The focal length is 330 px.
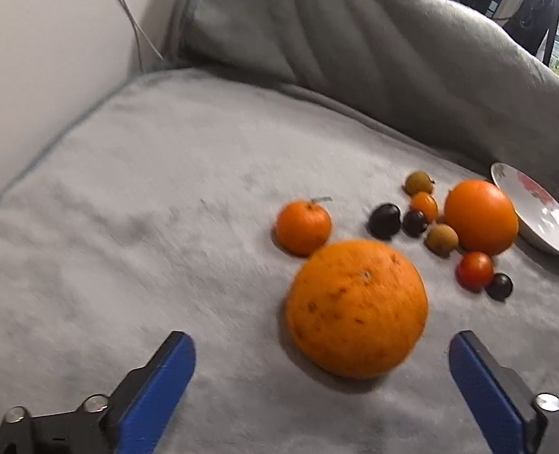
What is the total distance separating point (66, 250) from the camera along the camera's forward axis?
0.166 metres

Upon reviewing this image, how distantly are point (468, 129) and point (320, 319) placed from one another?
0.356m

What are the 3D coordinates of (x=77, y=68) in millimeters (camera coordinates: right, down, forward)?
(-189, -144, 234)

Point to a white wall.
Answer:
[8,46]

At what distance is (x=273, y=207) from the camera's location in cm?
23.8

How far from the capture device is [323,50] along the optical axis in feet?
1.144

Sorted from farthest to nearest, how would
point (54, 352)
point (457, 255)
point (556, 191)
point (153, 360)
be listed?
point (556, 191) → point (457, 255) → point (54, 352) → point (153, 360)

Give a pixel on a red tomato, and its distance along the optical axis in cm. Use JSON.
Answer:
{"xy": [475, 269], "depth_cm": 22.2}

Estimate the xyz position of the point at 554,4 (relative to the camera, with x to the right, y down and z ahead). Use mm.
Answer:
(409, -365, 284)

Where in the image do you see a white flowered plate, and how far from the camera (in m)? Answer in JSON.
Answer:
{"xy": [549, 218], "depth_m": 0.358}

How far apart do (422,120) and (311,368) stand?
13.68 inches

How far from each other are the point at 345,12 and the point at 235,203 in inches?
10.22

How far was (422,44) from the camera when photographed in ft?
1.011

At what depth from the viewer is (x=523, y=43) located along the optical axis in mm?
349

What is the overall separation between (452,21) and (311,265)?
332 mm

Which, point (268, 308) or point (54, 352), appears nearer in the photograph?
point (54, 352)

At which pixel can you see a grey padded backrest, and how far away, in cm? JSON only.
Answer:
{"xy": [382, 25], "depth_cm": 30.9}

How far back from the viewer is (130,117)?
27.5 cm

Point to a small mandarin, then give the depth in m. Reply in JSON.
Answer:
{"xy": [302, 227], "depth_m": 0.202}

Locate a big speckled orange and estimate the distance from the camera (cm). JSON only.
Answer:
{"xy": [356, 308], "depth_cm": 13.6}

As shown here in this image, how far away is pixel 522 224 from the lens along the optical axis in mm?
292

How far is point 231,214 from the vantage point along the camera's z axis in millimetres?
221

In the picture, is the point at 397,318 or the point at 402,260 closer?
the point at 397,318
